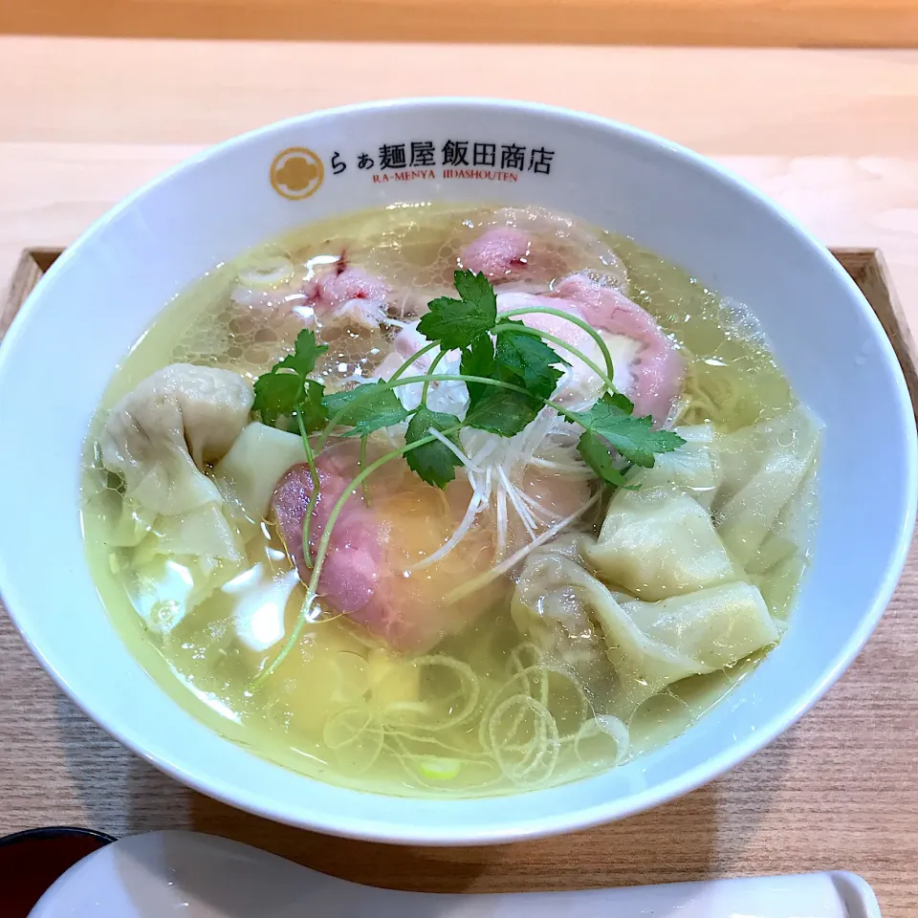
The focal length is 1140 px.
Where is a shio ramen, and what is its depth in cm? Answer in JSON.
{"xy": [449, 497], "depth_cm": 26.9}
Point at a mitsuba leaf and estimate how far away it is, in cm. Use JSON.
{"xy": [627, 429], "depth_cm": 25.4}
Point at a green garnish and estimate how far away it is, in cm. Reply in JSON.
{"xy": [493, 404], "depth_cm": 25.5}
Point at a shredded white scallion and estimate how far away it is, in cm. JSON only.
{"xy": [516, 555], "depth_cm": 26.5}
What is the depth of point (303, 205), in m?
0.318
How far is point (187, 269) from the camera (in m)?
0.308
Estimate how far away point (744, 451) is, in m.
0.277
